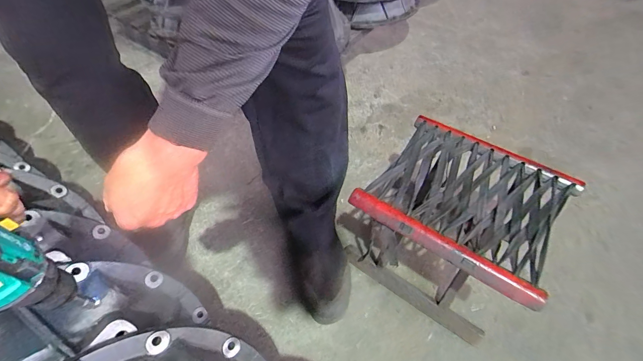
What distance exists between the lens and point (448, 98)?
1.145 metres

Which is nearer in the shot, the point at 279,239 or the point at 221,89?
the point at 221,89

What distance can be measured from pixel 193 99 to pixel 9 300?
22.7cm

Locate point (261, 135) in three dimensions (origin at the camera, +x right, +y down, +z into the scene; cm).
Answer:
(-10.2, -7.7, 54.3)

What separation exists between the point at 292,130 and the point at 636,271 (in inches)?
27.82

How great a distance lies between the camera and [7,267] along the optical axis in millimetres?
255

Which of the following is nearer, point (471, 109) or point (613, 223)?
point (613, 223)

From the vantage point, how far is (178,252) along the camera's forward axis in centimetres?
71.9

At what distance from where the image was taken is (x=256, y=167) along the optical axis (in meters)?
0.918

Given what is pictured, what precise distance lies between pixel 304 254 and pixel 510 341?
40.6 cm

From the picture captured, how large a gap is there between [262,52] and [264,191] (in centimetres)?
57.9

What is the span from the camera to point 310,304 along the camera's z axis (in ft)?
2.073

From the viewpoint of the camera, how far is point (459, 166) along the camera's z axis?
60.5 centimetres

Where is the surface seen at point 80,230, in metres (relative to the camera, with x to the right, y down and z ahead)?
(-0.422, 0.088, 0.559)

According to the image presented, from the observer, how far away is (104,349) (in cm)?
35.0

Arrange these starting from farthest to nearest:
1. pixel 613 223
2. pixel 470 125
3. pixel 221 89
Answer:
pixel 470 125
pixel 613 223
pixel 221 89

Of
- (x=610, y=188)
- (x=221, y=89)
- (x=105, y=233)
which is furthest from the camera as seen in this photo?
(x=610, y=188)

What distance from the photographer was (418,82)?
1206 millimetres

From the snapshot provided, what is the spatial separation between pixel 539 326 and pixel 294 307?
1.511 feet

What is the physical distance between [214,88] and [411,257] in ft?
1.949

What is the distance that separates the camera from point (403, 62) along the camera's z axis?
1.282 meters

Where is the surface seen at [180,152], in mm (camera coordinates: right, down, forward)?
(-137, -28, 310)
